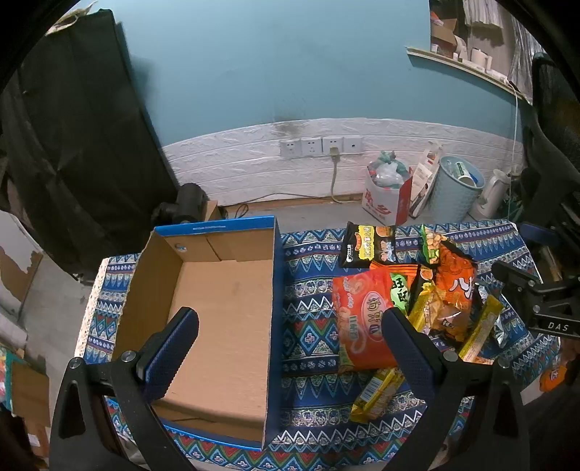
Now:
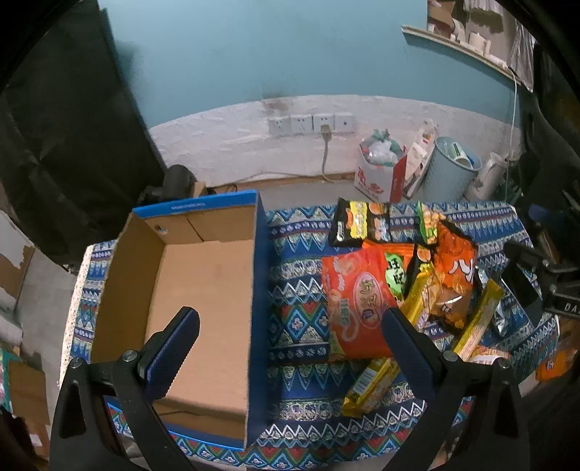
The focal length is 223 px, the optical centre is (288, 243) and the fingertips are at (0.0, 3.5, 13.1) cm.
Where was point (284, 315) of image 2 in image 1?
[297, 330]
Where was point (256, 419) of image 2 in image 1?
[270, 425]
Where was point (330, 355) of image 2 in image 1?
[340, 366]
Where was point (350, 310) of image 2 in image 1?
[358, 325]
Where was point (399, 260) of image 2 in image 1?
[403, 280]
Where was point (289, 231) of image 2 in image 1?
[302, 253]
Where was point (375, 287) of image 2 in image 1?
[381, 304]
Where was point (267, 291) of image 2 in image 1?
[282, 308]
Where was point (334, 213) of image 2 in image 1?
[344, 236]
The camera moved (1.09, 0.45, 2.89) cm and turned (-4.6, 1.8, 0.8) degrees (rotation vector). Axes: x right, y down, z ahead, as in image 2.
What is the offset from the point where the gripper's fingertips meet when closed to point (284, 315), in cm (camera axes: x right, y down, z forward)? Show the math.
Match in image 1: (297, 330)
Lens distortion: small
With the camera's turn undone = (297, 330) rotated by (4.6, -1.8, -0.8) degrees = (291, 310)
Parallax in x = 291 - 284 = 7 px, too small to triangulate
Estimated depth ≈ 30.0 cm
Right of the camera ≈ -0.7 cm
Down from the camera ≈ 10.0 cm
From the fingertips = (right, down, depth) - fingertips = (-0.7, 10.0, 30.0) - (0.0, 3.5, 13.1) = (-0.7, 6.5, 16.9) cm
Would the fingertips close on that exact spot? no
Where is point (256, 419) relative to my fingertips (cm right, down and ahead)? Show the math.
Match in image 1: (270, 425)
Lens distortion: too large to triangulate
Estimated depth ≈ 17.2 cm
Right of the camera ≈ -3.3 cm
Down from the camera ≈ 17.9 cm
From the fingertips = (right, down, depth) - fingertips = (-3.3, 17.9, 17.2) - (0.0, 3.5, 13.1) = (-3.3, 14.4, 4.1) cm
Would the fingertips close on that exact spot? no
